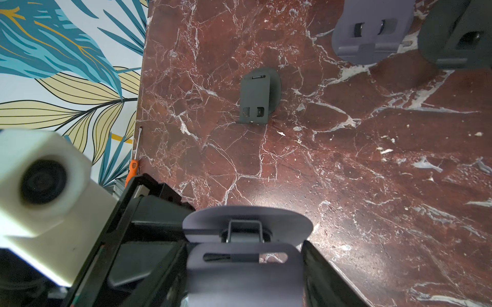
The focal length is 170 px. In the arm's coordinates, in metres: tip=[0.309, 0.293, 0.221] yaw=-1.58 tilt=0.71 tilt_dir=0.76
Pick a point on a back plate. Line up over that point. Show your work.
Back plate: pixel (245, 268)
Going straight down, the gripper lands at: (242, 249)
Offset right in the picture: about 0.007 m
Offset up in the picture: about -0.002 m
Picture right, in the arm's axes = (cos(yaw), sin(yaw)) = (cos(-1.58), sin(-1.58)) = (-0.009, -1.000)
Picture up, in the arm's axes = (-sin(yaw), cos(yaw)) = (1.000, -0.009)
Move = offset right * picture right + offset up * picture up = 0.007 * (-0.009, -1.000) + (-0.002) * (1.000, -0.009) = (-0.002, -0.007) m
New position = tip + move = (0.309, 0.293) + (-0.002, -0.007) = (0.307, 0.286) m
Length of the move = sqrt((-0.002)^2 + (-0.007)^2) = 0.007 m
Lined up to begin with (within 0.02 m)? 0.007 < 0.02, so yes
